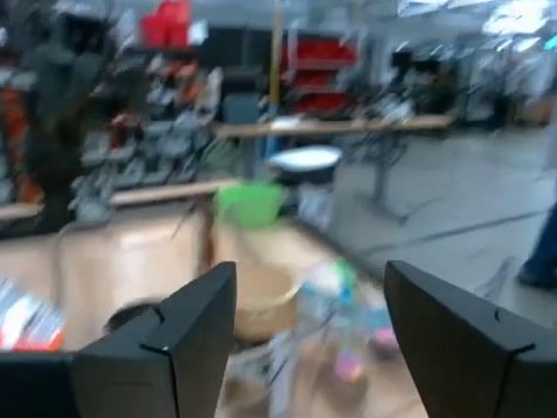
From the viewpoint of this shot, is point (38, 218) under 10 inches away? No
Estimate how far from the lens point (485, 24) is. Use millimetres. I'd estimate 4984 millimetres.
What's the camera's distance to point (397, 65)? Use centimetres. Looks like 507.4 centimetres.
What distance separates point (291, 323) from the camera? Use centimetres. Its depth is about 24.9 centimetres.
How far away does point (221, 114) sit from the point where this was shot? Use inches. That's 90.4 inches.
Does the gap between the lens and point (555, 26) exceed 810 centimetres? No
